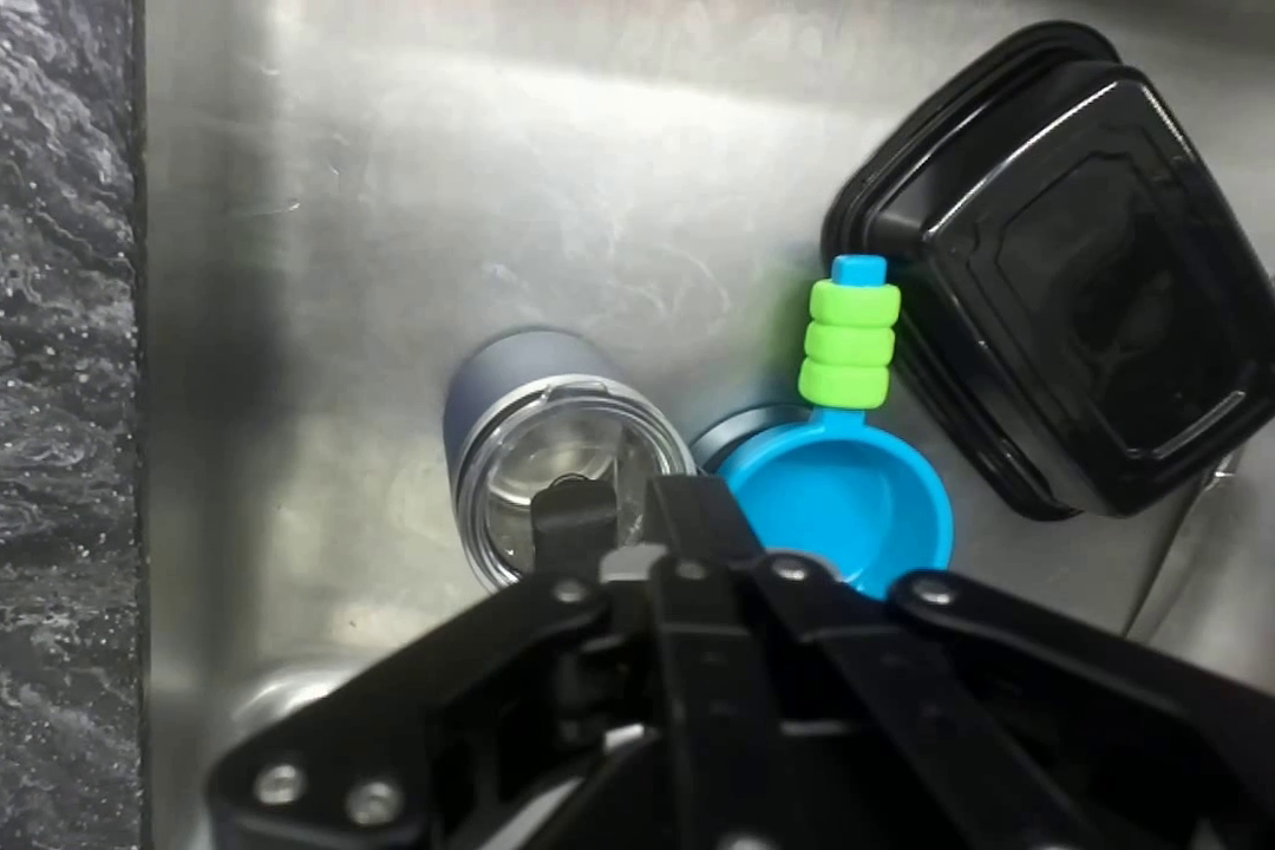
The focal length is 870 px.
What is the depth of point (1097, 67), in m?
0.352
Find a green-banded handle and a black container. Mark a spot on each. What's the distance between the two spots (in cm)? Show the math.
Green-banded handle: pixel (849, 345), depth: about 36.9 cm
Black container: pixel (1096, 283), depth: about 36.8 cm
Difference across the image: about 10.8 cm
Depth difference = 36.9 - 36.8 = 0.1 cm
Distance = sqrt(difference across the image^2 + depth difference^2) = sqrt(10.8^2 + 0.1^2) = 10.8 cm
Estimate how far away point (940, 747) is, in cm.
8.4
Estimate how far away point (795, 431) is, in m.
0.388
